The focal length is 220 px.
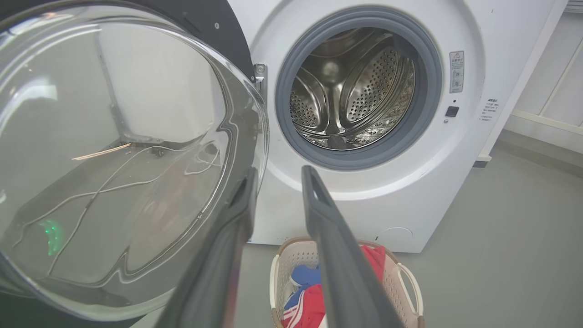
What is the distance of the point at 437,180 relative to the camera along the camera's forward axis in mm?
541

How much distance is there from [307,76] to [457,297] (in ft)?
2.697

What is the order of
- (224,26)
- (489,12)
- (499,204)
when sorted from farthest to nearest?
(499,204), (489,12), (224,26)

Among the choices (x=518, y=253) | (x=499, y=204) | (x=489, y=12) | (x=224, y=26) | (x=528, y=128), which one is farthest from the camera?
(x=528, y=128)

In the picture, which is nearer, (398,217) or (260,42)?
(260,42)

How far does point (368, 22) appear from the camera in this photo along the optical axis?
39.0 cm

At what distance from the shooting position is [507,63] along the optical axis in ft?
1.301

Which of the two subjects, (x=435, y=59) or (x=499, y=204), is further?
(x=499, y=204)

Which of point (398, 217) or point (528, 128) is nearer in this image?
point (398, 217)

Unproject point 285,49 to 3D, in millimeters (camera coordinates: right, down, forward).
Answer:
(-6, -206, 425)

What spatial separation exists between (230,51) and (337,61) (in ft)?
1.839

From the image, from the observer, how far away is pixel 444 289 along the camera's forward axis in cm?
62.2

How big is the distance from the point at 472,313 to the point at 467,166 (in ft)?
1.334

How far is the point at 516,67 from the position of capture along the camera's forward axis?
1.312 ft

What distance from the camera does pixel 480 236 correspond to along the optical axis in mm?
793

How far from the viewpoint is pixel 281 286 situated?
52.1 cm

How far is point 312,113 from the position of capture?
866 millimetres

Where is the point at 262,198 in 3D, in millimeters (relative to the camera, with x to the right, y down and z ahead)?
(-69, 108, 587)

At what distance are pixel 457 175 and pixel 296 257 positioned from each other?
0.450 meters

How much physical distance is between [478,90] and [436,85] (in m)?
0.086

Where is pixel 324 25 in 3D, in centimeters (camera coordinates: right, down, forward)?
(6.4, -23.8, 39.8)

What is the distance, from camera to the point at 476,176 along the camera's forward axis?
3.703ft

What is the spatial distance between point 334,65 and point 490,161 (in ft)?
3.832
